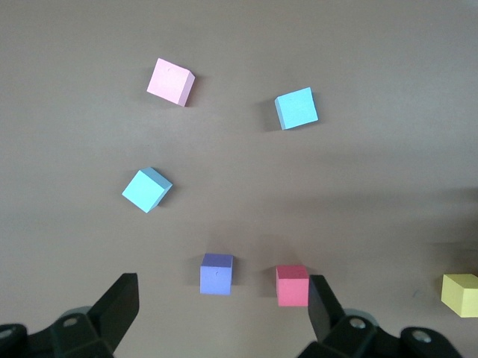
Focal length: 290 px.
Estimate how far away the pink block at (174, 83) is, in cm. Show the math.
Physical span ≈ 7.1 cm
Endpoints: (152, 75), (190, 89)
Apparent span = √((190 − 152)² + (89 − 75)²) = 40 px
Distance from the camera = focal length × physical span ÷ apparent span = 290 × 7.1 ÷ 40 = 51.5 cm
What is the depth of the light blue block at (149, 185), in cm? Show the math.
Physical span ≈ 7.5 cm
Endpoints: (135, 204), (158, 174)
Apparent span = √((158 − 135)² + (204 − 174)²) = 38 px
Distance from the camera = focal length × physical span ÷ apparent span = 290 × 7.5 ÷ 38 = 57.2 cm
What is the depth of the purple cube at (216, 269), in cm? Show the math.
Physical span ≈ 8.1 cm
Endpoints: (215, 293), (217, 253)
Apparent span = √((217 − 215)² + (293 − 253)²) = 40 px
Distance from the camera = focal length × physical span ÷ apparent span = 290 × 8.1 ÷ 40 = 58.7 cm
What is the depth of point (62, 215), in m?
0.623
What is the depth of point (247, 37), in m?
0.555
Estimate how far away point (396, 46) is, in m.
0.548
